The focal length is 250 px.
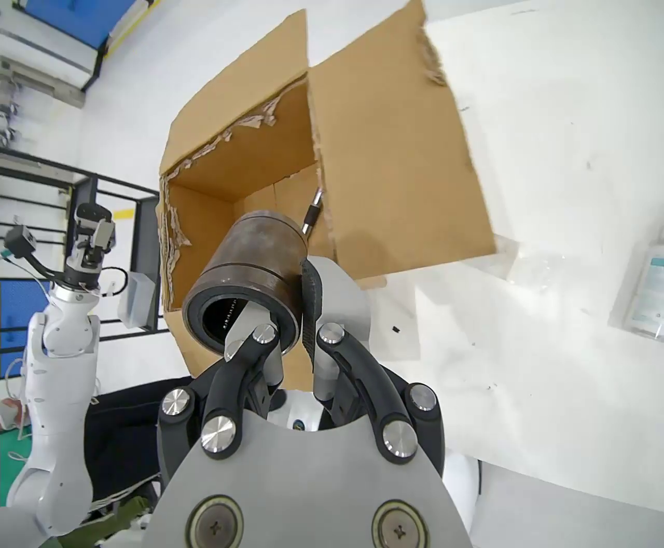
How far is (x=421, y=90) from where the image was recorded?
196 mm

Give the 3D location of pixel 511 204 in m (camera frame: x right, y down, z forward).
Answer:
(0.242, -0.077, 0.288)

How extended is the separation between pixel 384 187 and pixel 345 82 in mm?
121

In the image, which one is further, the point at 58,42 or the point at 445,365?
the point at 58,42

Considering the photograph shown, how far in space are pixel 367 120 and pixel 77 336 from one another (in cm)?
61.7

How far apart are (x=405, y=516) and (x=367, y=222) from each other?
19.7cm

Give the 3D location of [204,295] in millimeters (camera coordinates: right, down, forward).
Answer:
(-45, 11, 100)

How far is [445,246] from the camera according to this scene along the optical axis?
18.1 cm

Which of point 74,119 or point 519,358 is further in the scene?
point 74,119

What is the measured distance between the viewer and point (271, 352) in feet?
0.28

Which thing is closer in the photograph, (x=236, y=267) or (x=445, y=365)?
(x=236, y=267)

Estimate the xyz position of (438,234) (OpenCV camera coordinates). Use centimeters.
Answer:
(9.3, -2.4, 18.5)

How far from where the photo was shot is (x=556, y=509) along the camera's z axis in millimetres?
652

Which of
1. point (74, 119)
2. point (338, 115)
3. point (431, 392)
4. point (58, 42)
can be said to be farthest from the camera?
point (74, 119)

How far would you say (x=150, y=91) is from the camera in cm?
232.2

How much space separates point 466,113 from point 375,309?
0.30m

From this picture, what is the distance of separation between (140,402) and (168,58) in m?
2.88

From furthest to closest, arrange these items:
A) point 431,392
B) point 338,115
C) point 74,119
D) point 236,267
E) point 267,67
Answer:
1. point 74,119
2. point 267,67
3. point 338,115
4. point 236,267
5. point 431,392

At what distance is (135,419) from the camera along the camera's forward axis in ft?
2.50

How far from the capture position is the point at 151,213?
1.42 meters

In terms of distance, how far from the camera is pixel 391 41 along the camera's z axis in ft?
0.69

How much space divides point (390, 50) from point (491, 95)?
0.621 feet

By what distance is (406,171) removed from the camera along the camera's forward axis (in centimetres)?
20.2
